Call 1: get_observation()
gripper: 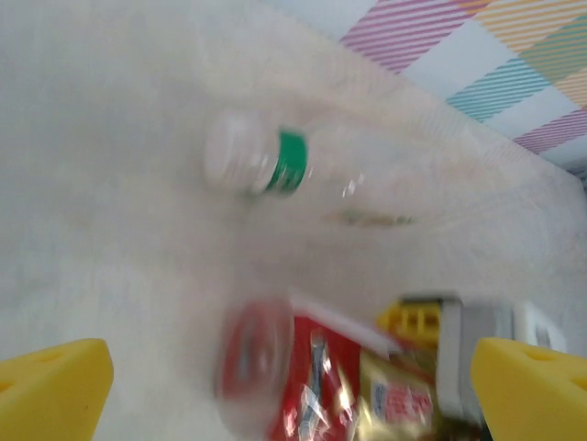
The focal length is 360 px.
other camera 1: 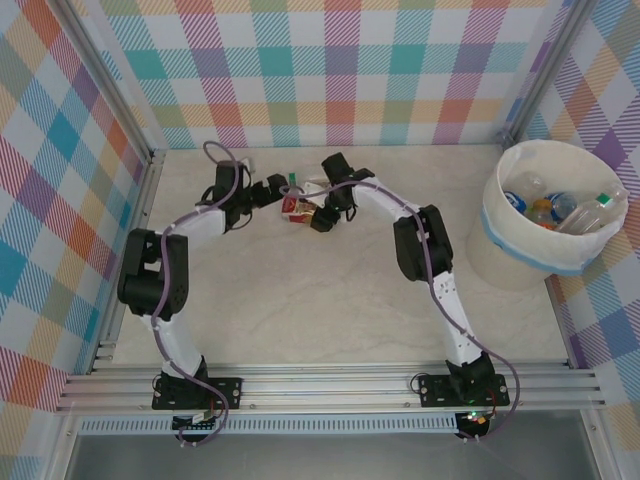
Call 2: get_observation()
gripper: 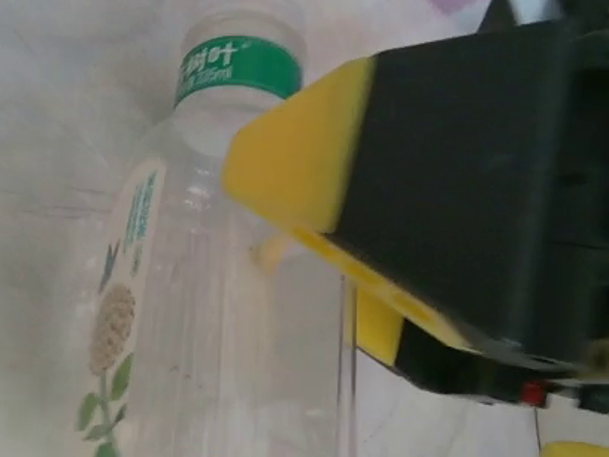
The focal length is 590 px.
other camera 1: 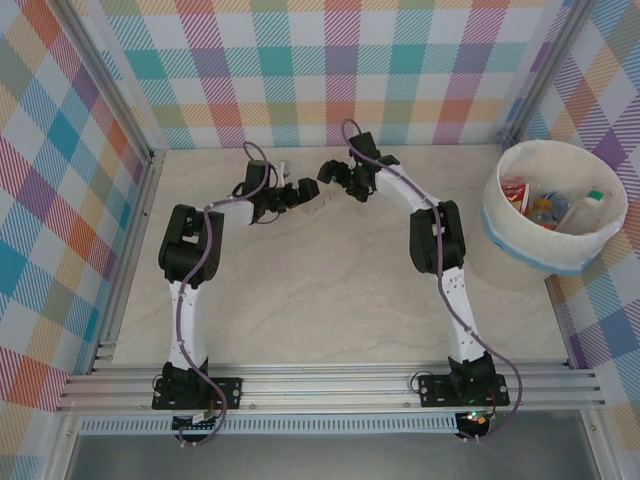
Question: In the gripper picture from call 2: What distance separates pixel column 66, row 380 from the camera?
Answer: That's 145 millimeters.

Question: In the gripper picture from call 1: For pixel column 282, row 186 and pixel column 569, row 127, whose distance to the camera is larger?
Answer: I'd go with pixel column 569, row 127.

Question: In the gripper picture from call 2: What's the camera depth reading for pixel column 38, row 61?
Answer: Roughly 161 millimeters.

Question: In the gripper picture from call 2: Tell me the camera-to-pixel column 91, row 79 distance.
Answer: I'd say 176 millimeters.

